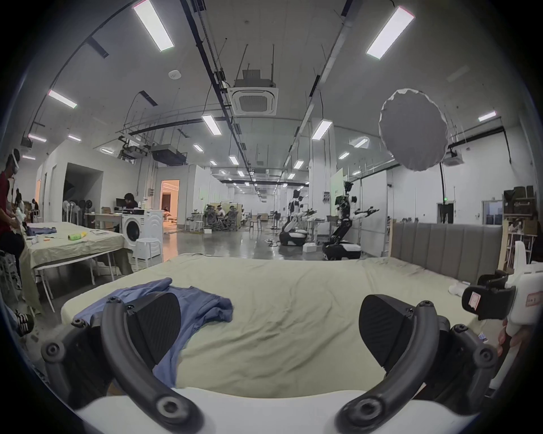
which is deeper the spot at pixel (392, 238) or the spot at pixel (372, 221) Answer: the spot at pixel (372, 221)
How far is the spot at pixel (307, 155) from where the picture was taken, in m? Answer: ~7.60 metres
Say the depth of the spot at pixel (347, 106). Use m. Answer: ~4.80 metres
